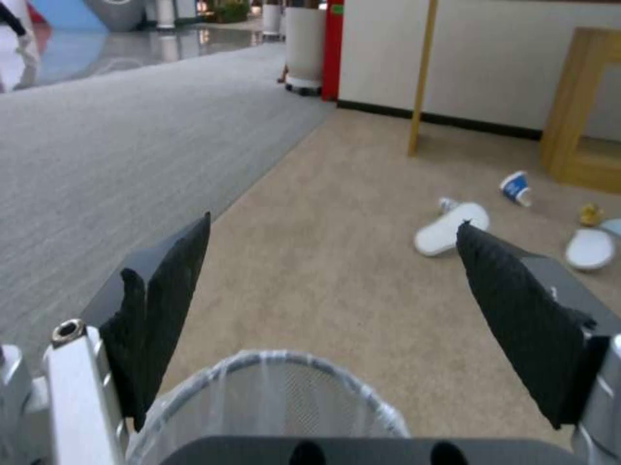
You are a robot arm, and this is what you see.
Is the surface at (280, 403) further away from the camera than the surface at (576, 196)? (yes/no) no
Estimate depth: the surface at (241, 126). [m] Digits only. 1.8
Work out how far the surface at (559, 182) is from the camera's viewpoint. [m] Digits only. 1.4
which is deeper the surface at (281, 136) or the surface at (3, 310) surface at (281, 136)
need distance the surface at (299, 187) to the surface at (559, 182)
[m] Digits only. 1.1
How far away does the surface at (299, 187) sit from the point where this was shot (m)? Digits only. 1.2
